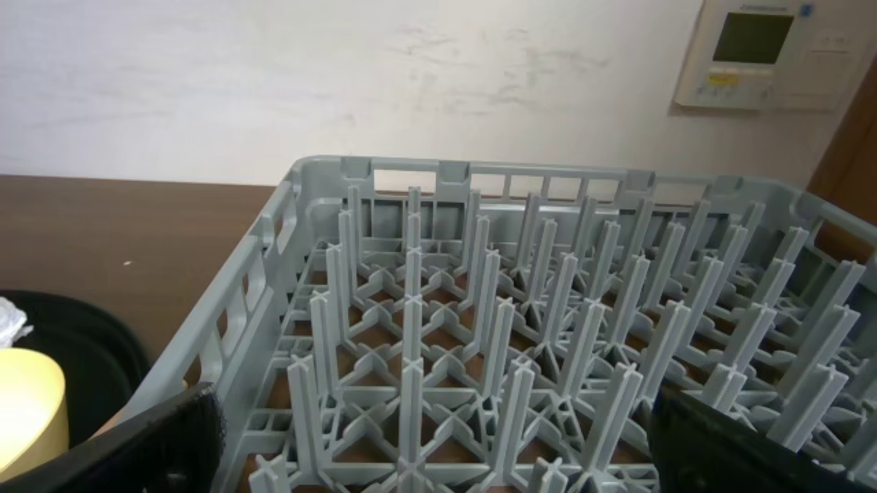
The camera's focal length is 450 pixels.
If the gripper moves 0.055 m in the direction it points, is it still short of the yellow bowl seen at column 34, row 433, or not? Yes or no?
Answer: Yes
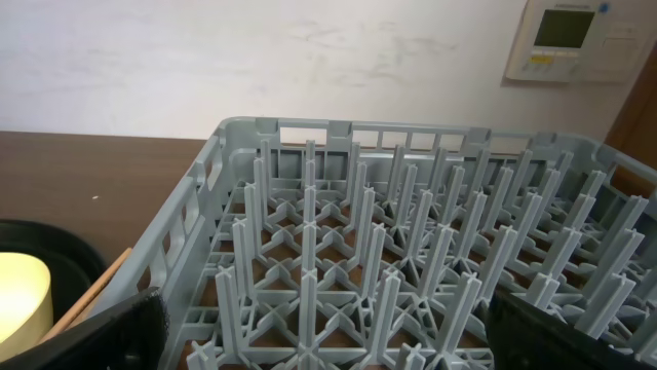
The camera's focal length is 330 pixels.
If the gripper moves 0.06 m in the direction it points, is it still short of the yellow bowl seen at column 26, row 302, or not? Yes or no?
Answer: Yes
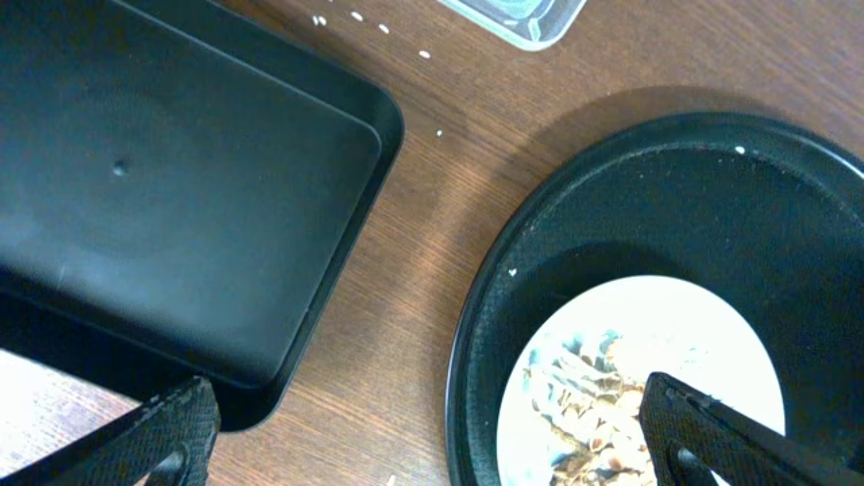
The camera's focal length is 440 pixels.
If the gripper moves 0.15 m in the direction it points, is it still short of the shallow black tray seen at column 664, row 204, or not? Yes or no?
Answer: Yes
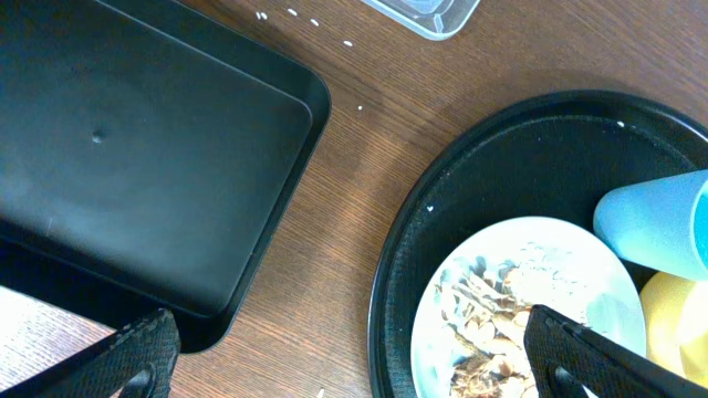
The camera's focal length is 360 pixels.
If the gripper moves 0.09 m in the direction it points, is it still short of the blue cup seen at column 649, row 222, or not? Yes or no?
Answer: Yes
